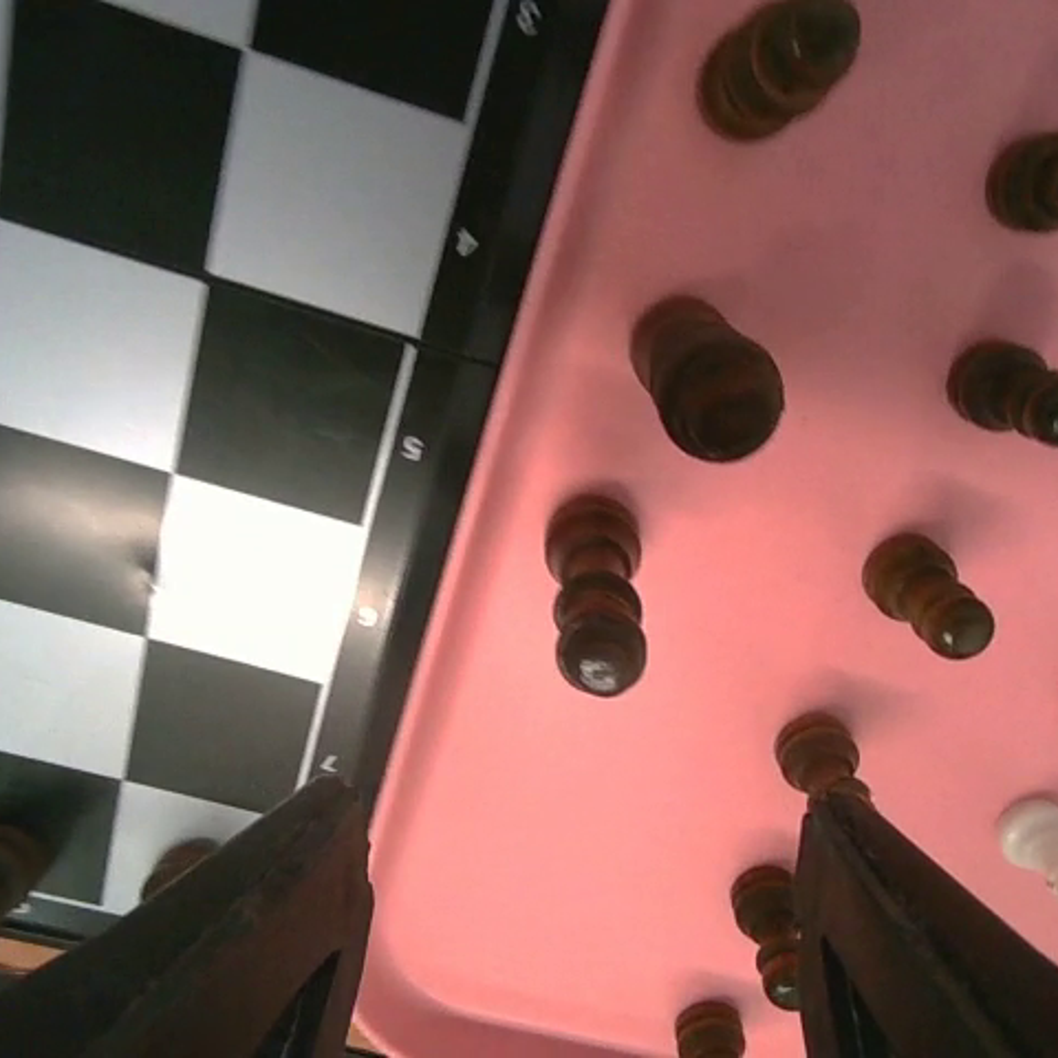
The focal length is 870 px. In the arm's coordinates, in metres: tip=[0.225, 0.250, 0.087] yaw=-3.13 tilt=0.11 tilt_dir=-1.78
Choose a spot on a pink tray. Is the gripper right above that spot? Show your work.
Pink tray: at (567, 836)
Spot straight below the gripper: (587, 712)
Gap right in the image ~ -0.003 m
Gap up in the image ~ -0.060 m
Image right, in the arm's axes = (cos(yaw), sin(yaw)) = (cos(-3.13), sin(-3.13)) = (-1.000, -0.012)
Image up, in the arm's axes = (-sin(yaw), cos(yaw)) = (0.012, -1.000)
Move = gap right * image right + gap up * image up = -0.003 * (-1.000, -0.012) + (-0.060) * (0.012, -1.000) = (0.002, 0.060) m
Target = tip + move = (0.225, 0.250) + (0.002, 0.060) = (0.227, 0.310) m
Length of the move = sqrt(0.002**2 + 0.060**2) = 0.060 m
Lined up (within 0.02 m)? 0.060 >= 0.02, so no
